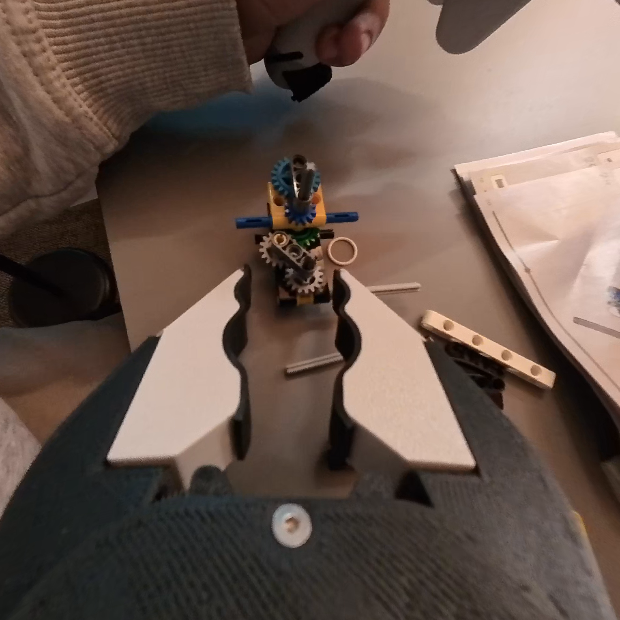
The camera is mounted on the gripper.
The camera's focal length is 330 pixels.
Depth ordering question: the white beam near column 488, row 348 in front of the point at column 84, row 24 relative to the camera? No.
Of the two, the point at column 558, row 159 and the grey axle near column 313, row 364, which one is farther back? The point at column 558, row 159.
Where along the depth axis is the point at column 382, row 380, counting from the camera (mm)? 81 mm.
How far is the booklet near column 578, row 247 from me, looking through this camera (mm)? 192 mm.
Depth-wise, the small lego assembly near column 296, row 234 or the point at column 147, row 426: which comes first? The point at column 147, row 426.
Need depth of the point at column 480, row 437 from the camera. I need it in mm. 70 mm.
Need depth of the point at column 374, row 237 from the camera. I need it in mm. 183 mm.
